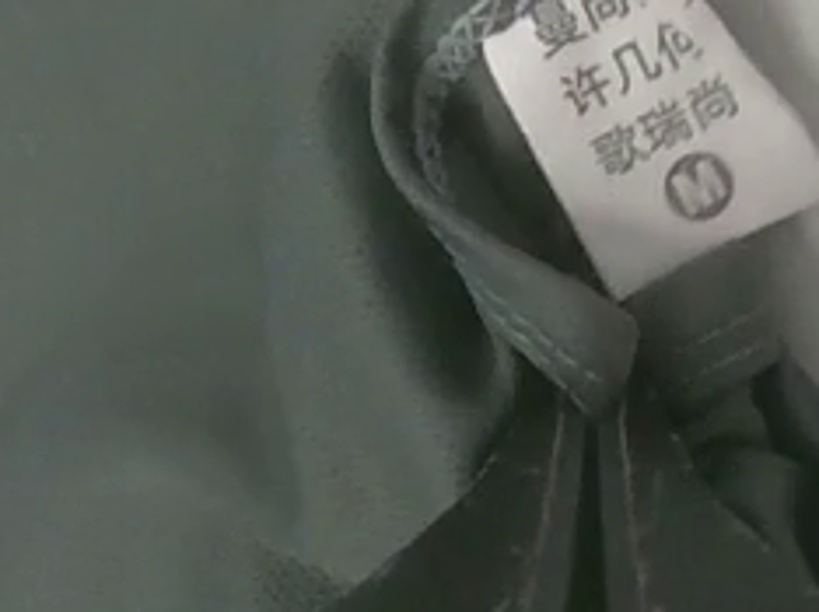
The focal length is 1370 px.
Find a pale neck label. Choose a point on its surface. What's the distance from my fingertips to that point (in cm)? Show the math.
Where the fingertips would meet: pixel (586, 424), depth ≈ 14.9 cm
Pale neck label: pixel (656, 124), depth ≈ 13.8 cm
Forward = object depth − fingertip depth = 13.8 − 14.9 = -1.1 cm
Right of the fingertips ≈ 0.7 cm
Down from the fingertips ≈ -3.2 cm
Straight-line distance = √(forward² + right² + down²) = √((-1.1)² + 0.7² + (-3.2)²) = 3.5 cm
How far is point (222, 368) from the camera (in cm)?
18.3
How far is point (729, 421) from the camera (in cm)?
14.0
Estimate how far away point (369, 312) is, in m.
0.155
